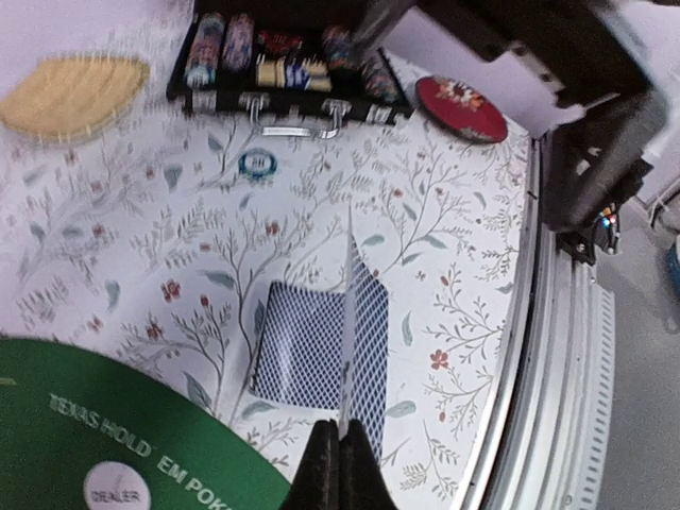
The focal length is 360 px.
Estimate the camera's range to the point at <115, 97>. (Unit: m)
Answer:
about 0.344 metres
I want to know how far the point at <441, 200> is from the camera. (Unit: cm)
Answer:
about 39.3 centimetres
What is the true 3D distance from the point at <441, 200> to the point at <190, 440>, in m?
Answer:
about 0.339 metres
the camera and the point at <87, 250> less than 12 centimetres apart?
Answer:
no
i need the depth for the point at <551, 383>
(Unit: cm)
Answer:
about 30.2 centimetres
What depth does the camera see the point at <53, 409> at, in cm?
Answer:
about 18.7 centimetres
